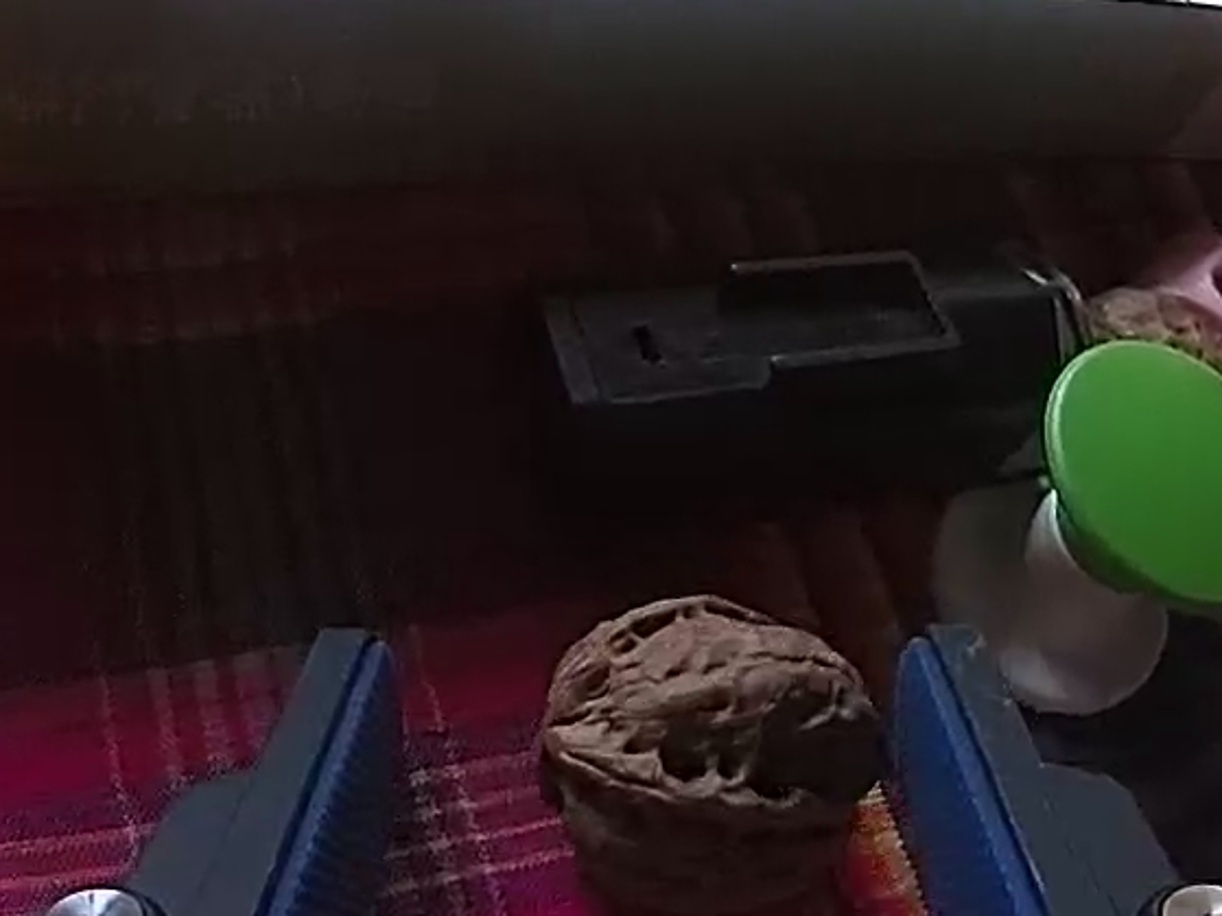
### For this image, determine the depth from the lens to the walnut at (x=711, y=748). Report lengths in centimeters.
The distance between the lens and the walnut at (x=711, y=748) is 11.0 centimeters.

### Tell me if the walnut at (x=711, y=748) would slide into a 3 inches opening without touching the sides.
Yes.

